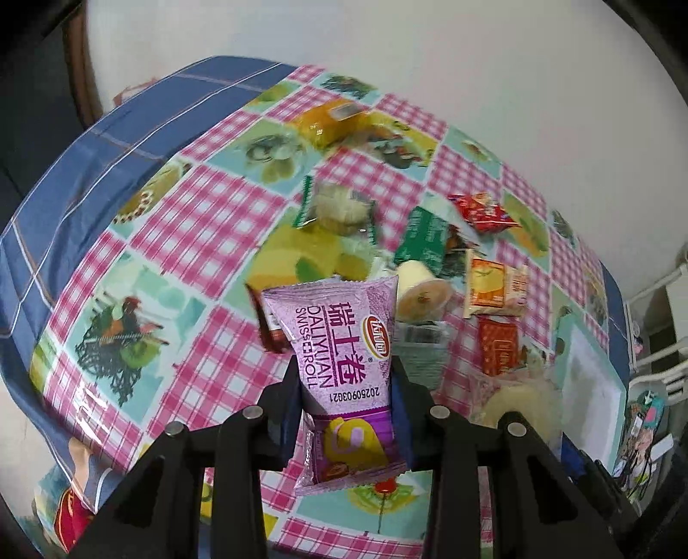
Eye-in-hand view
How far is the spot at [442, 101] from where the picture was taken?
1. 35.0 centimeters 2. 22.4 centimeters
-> 1
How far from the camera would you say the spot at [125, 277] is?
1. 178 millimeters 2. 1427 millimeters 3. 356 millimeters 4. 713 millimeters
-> 1
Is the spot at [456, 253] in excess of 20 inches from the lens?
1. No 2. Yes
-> 1
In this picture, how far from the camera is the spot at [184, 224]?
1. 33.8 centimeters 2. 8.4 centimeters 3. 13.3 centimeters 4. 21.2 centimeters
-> 4
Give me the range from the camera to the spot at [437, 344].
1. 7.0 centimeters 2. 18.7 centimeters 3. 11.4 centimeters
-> 2
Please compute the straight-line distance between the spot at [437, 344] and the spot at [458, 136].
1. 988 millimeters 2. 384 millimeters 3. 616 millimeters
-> 2
